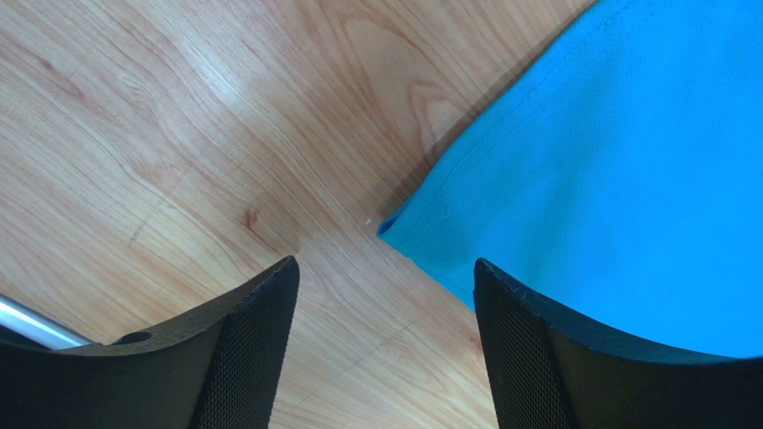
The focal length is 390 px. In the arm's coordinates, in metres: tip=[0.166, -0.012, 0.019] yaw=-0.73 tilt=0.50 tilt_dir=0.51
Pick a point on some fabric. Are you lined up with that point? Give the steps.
Fabric: at (592, 188)
Where the gripper would land: (378, 246)
Error right in the picture ≈ 0.095 m
Error up in the picture ≈ 0.022 m
Picture right, in the arm's axes = (cos(yaw), sin(yaw)) = (cos(-0.73), sin(-0.73)) = (0.745, -0.667)
Picture up, in the arm's axes = (-sin(yaw), cos(yaw)) = (0.667, 0.745)
Move = error right × picture right + error up × picture up = 0.095 × (0.745, -0.667) + 0.022 × (0.667, 0.745) = (0.085, -0.047) m
Target = tip + move = (0.166, -0.012) + (0.085, -0.047) = (0.251, -0.059) m
Distance to move = √(0.085² + (-0.047)²) = 0.097 m
Lined up (within 0.02 m)? 0.097 ≥ 0.02, so no
